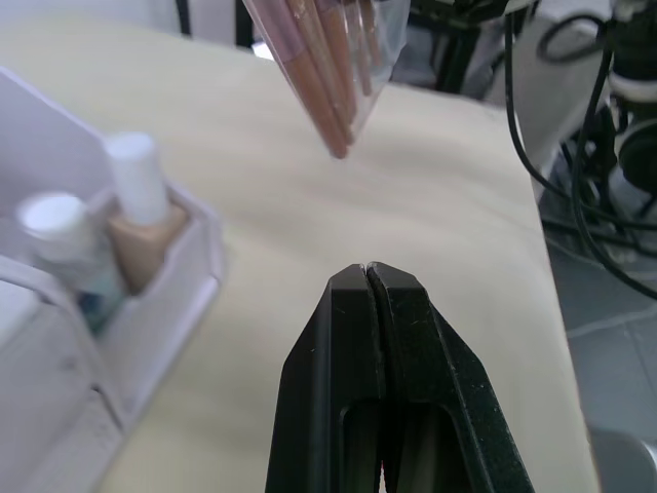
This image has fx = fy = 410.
What distance is the point at <383, 313> from the camera at, in cm? Tell me briefly. The depth is 7.2 cm.
Estimate depth: the point at <71, 272>. (in cm) Tell me briefly. Its depth is about 17.8 cm.
From where the camera stands, is the point at <147, 156> or the point at <391, 326> closer? Tell me briefly. The point at <391, 326> is closer to the camera.
Am I right that the point at <399, 347> is closer to the camera than the point at <142, 412>, or not? yes
